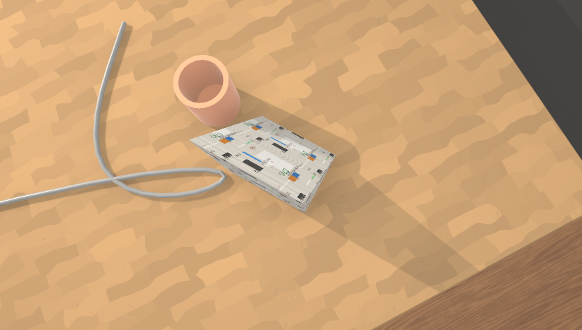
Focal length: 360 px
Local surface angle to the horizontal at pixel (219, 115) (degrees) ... 90°
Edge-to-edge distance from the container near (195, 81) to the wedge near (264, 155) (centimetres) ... 2.4 centimetres
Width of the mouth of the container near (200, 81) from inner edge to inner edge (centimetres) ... 4.2 centimetres
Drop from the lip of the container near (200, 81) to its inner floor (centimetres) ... 5.7 centimetres
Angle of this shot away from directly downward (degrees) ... 10°
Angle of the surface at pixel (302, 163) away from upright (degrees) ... 27°
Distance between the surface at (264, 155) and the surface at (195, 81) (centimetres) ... 13.6 centimetres
